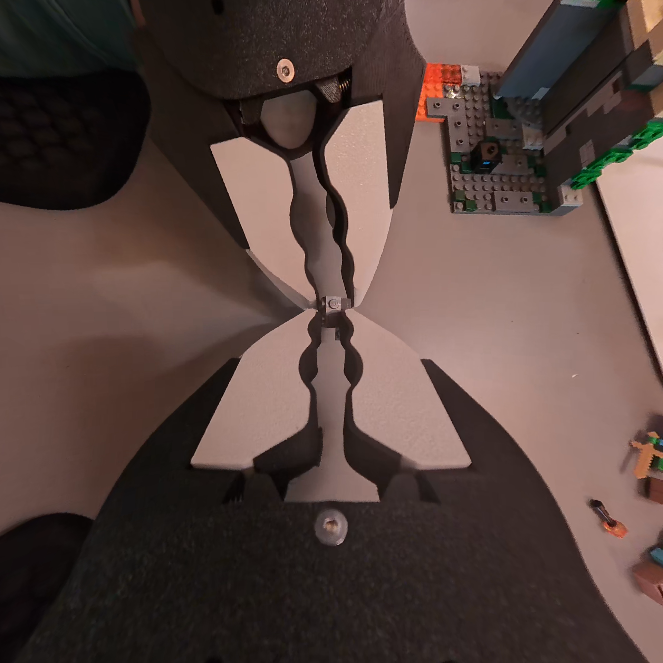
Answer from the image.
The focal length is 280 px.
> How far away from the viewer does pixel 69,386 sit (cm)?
It's about 17.6 cm away.
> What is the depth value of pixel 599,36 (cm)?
It's roughly 18.4 cm from the lens.
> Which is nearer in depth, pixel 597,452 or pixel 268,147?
Pixel 268,147 is in front.
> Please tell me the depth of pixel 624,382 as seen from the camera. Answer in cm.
It's 21.4 cm away.
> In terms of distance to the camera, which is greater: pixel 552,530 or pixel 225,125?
Pixel 225,125 is farther.
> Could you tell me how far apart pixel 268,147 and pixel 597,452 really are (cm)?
roughly 28.8 cm
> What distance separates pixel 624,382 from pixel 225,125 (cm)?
Roughly 30.9 cm.
